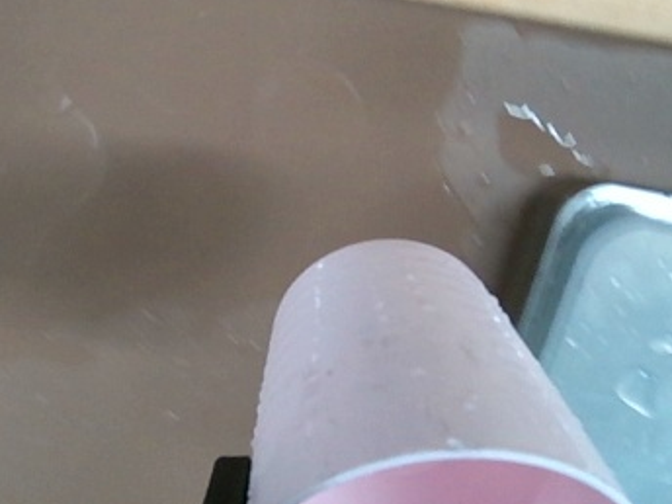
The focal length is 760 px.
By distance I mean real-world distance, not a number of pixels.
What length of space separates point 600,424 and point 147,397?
7.73 inches

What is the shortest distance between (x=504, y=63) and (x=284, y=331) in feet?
0.569

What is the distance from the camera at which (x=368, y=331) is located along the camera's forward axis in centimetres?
14.5

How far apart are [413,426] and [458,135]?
20.8cm

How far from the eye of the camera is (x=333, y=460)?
11.5 centimetres

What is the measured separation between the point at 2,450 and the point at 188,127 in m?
0.175

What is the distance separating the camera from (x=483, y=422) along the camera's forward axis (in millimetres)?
116

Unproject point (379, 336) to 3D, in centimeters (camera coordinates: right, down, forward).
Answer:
(0.8, 1.6, 14.2)

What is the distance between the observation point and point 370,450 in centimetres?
11.3

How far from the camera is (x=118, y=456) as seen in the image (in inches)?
13.72

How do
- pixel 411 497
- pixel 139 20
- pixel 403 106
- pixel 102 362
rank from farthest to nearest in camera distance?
1. pixel 102 362
2. pixel 403 106
3. pixel 139 20
4. pixel 411 497

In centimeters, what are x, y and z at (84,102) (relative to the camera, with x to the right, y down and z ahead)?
(-9.6, -5.7, 28.5)

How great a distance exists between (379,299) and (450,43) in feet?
0.545

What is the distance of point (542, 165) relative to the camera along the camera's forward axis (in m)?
0.315

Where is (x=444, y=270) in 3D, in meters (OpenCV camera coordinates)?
(0.025, 0.004, 0.176)

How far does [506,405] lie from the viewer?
12.3 cm

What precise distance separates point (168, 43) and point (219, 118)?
3.4 cm

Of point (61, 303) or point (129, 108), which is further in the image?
point (61, 303)

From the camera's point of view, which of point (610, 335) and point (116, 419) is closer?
point (610, 335)

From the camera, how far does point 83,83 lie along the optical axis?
0.282m

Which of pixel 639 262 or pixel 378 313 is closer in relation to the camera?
pixel 378 313

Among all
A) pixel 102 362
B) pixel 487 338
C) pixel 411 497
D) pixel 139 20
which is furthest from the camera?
pixel 102 362

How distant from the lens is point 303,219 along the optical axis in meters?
0.313
